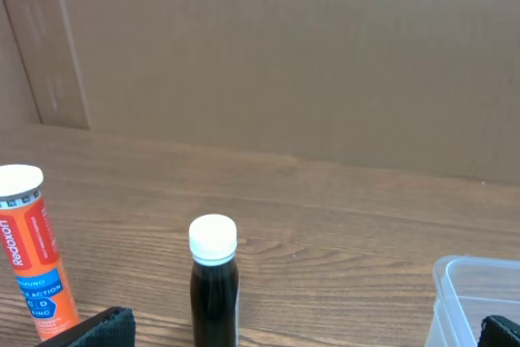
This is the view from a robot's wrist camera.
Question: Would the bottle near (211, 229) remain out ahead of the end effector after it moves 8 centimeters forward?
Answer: yep

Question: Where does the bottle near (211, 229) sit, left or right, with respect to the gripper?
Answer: Left, no doubt.

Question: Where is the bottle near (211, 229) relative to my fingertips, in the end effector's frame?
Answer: Move the gripper 5.9 centimeters to the left, 4.5 centimeters down and 12.7 centimeters forward.

